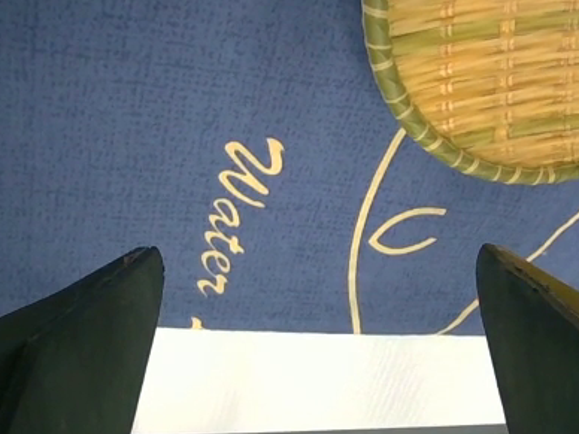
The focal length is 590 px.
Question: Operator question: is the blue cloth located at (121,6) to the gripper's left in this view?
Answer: Yes.

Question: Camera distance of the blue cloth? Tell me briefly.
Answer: Approximately 20.0 centimetres.

